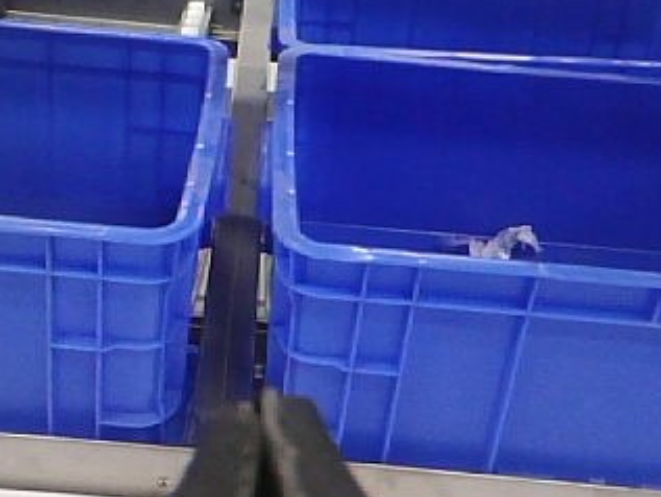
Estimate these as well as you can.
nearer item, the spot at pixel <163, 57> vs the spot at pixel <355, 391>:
The spot at pixel <355, 391>.
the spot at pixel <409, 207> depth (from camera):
87.5 cm.
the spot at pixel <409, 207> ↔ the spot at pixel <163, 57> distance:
24.2 cm.
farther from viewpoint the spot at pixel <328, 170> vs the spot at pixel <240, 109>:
The spot at pixel <240, 109>.
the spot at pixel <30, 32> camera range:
78.6 cm.
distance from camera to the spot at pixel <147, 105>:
81.5 cm.
